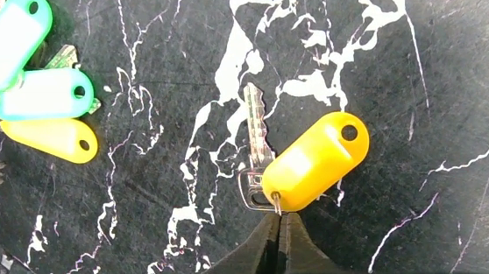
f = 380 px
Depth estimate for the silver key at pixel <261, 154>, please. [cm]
15 cm.
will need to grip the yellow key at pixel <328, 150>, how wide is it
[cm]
2 cm.
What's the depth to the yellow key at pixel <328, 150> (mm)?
137 mm.
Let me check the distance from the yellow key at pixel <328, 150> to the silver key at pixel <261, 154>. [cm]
3 cm.
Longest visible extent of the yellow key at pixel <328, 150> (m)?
0.05 m.
